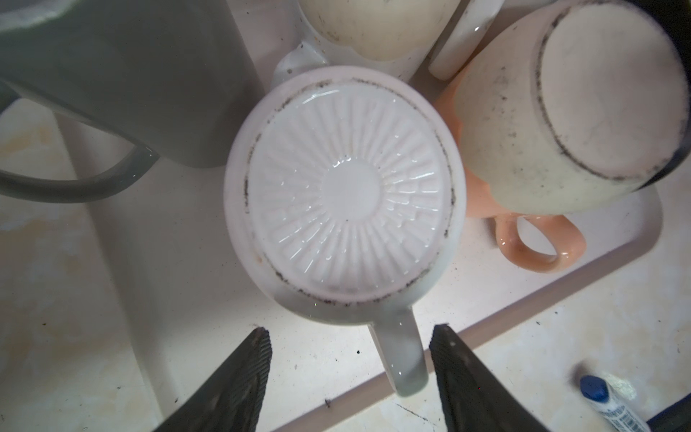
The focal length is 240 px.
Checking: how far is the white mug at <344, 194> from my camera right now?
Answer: 0.085 m
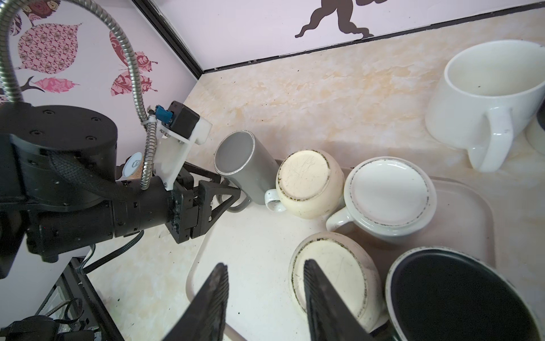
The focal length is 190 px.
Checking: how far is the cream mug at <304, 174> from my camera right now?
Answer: 0.238 m
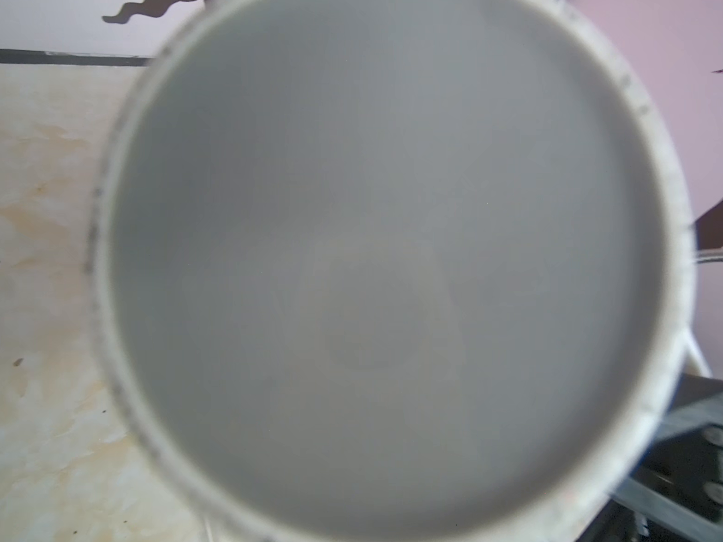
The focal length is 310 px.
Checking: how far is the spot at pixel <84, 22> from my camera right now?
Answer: 0.388 m
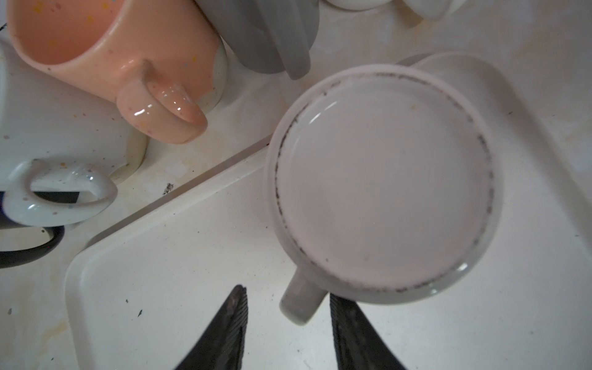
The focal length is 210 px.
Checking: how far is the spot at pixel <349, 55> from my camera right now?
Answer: 0.160 m
